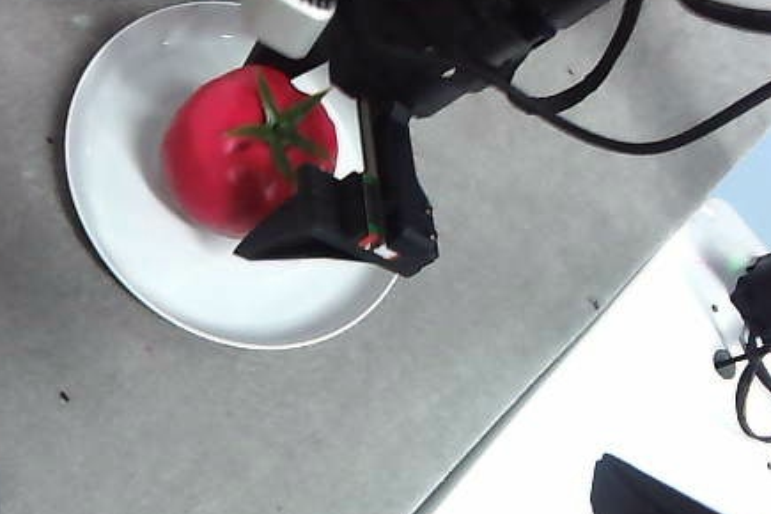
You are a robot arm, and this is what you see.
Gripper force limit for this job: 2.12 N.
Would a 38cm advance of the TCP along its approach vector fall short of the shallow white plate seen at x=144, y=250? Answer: no
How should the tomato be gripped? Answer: Hold it gently around its sides with light force so it isn't squashed or bruised.
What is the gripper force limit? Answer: The gripper force limit is 2.12 N.
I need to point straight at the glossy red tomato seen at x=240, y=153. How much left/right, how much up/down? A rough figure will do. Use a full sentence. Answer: Aligning the claw with the glossy red tomato seen at x=240, y=153 in the tool frame takes 3cm to the left and 0cm up.
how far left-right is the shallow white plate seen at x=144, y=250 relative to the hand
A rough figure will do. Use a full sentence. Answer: The horizontal offset in the image from the tool tip to the shallow white plate seen at x=144, y=250 is 7cm to the left.
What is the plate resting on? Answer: It rests on a grey, slightly mottled flat surface.
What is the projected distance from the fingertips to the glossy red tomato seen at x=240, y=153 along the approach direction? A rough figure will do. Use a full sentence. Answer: The forward distance from the fingertips along the approach axis to the glossy red tomato seen at x=240, y=153 is 25cm.
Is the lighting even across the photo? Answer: No, the lower right area is very bright and looks washed out, while the rest is more moderately lit.
